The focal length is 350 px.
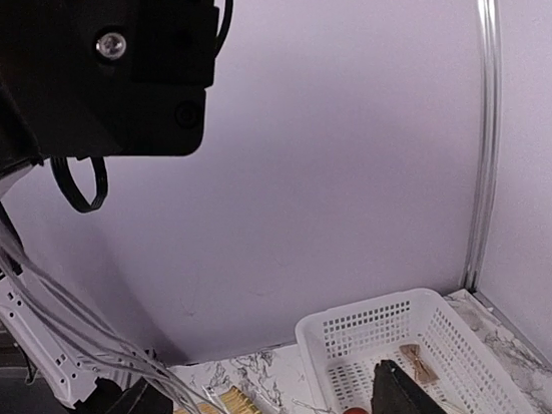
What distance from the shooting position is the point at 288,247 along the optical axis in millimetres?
619

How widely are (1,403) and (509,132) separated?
116.6cm

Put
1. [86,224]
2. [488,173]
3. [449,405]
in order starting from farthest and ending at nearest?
[488,173], [86,224], [449,405]

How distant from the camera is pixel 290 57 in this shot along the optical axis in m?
0.496

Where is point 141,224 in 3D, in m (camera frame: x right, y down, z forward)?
(-0.227, 0.029, 0.555)

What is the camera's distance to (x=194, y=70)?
93mm

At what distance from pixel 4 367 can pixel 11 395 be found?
110 mm

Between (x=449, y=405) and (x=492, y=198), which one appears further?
(x=492, y=198)

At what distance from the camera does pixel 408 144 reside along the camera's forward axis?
0.586 m

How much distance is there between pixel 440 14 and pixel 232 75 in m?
0.386

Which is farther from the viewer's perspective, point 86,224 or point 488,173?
point 488,173

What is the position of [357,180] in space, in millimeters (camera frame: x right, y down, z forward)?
(142, -46, 594)

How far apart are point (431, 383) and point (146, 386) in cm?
57.1

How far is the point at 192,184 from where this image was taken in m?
0.546

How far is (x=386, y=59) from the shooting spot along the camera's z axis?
521mm

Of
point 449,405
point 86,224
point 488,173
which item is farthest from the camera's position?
point 488,173

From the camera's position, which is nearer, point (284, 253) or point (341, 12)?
point (341, 12)

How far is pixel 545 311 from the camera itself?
0.495 metres

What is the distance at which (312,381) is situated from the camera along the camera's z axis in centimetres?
44.5

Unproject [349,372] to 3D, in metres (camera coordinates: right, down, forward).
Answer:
(0.129, 0.289, 0.551)

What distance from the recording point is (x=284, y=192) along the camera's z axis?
1.899 ft

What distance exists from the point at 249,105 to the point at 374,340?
18.27 inches

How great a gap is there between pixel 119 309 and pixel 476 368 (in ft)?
2.108
